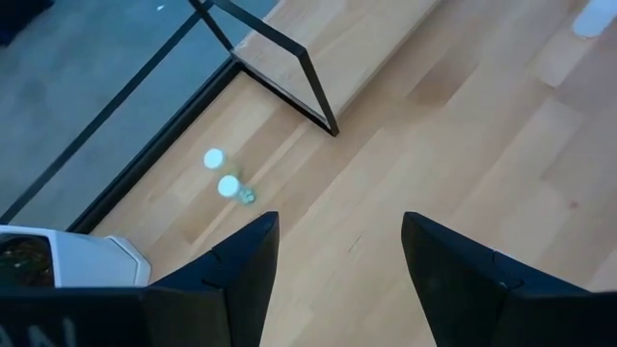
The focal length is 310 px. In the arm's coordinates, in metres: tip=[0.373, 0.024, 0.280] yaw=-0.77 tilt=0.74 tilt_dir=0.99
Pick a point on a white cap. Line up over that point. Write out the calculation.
White cap: pixel (228, 183)
Going straight down, the gripper lands at: (361, 277)
Offset right in the picture ≈ -0.152 m
Offset up in the picture ≈ 0.108 m
Picture right, in the arm's axes = (cos(yaw), sin(yaw)) = (cos(-0.77), sin(-0.77)) = (0.718, -0.696)
Picture up, in the arm's axes = (-sin(yaw), cos(yaw)) = (0.696, 0.718)
Move = offset right × picture right + offset up × picture up = -0.152 × (0.718, -0.696) + 0.108 × (0.696, 0.718) = (-0.034, 0.183) m
Target = tip + move = (0.373, 0.024) + (-0.034, 0.183) = (0.339, 0.207) m
Length of the move = √((-0.034)² + 0.183²) = 0.186 m
Lined up to begin with (within 0.02 m)? 0.186 ≥ 0.02, so no
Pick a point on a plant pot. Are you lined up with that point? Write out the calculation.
Plant pot: pixel (94, 261)
Going straight down, the gripper lands at: (361, 277)
Offset right in the picture ≈ -0.301 m
Offset up in the picture ≈ 0.016 m
Picture right, in the arm's axes = (cos(yaw), sin(yaw)) = (cos(-0.77), sin(-0.77)) = (0.718, -0.696)
Picture up, in the arm's axes = (-sin(yaw), cos(yaw)) = (0.696, 0.718)
Move = offset right × picture right + offset up × picture up = -0.301 × (0.718, -0.696) + 0.016 × (0.696, 0.718) = (-0.205, 0.221) m
Target = tip + move = (0.373, 0.024) + (-0.205, 0.221) = (0.168, 0.245) m
Length of the move = √((-0.205)² + 0.221²) = 0.301 m
Lined up (within 0.02 m)? 0.301 ≥ 0.02, so no
